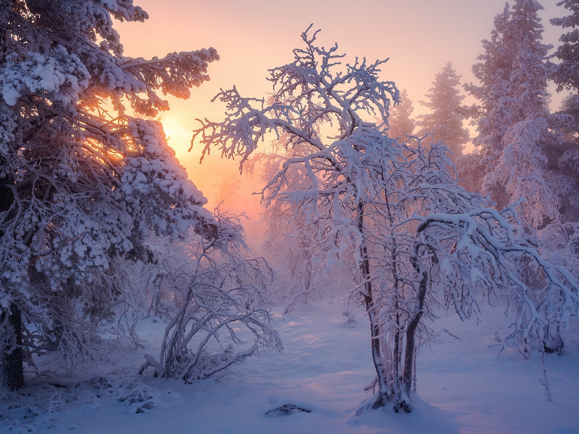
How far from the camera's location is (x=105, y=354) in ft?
35.3

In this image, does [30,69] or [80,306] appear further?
[80,306]

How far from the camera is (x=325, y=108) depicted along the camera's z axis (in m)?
6.88

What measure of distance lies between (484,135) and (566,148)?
383 cm

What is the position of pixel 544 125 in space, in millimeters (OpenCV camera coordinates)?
(11154, -4026, 15735)

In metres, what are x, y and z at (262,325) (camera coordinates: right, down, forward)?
(-0.65, 2.59, 8.18)

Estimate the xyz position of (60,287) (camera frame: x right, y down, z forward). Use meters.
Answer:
(-4.69, 1.44, 6.77)

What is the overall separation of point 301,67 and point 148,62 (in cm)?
382

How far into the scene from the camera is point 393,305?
6.24 meters

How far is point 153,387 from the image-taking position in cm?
786

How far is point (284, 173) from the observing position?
6.68 m

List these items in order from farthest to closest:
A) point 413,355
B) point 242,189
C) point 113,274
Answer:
1. point 242,189
2. point 113,274
3. point 413,355

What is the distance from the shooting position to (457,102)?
29024mm

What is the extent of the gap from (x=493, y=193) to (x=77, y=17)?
61.0ft

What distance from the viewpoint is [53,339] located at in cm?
820

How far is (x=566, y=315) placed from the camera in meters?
4.15

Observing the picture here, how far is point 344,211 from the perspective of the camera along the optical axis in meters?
6.32

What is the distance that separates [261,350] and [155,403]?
235 inches

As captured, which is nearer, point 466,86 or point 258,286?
point 258,286

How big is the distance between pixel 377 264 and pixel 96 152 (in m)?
6.81

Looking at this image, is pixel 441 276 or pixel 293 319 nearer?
pixel 441 276

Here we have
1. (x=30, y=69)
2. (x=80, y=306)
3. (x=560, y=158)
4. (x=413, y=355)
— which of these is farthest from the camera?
(x=560, y=158)

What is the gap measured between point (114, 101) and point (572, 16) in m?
21.5
